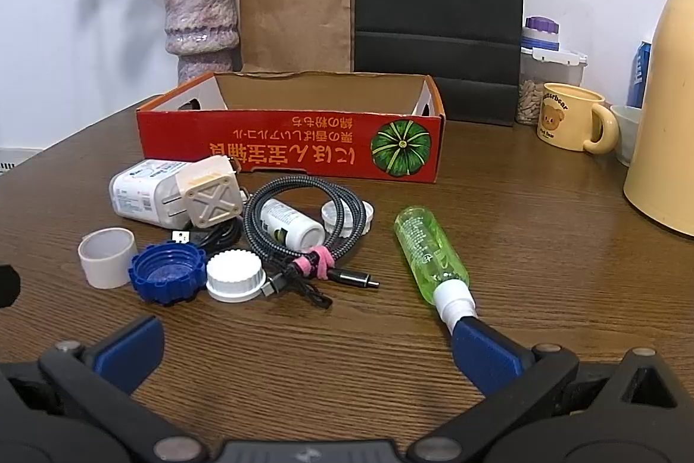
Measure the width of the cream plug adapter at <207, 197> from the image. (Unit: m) 0.045 meters, roughly.
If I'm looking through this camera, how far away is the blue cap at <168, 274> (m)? 0.294 meters from the camera.
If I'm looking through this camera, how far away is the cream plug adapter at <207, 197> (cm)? Roughly 32.1 centimeters from the viewpoint.
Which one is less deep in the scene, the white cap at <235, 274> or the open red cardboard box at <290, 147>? The white cap is closest.
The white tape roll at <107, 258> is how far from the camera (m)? Roughly 0.286 meters from the viewpoint.
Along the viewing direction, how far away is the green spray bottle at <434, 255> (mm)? Its depth is about 274 millimeters.
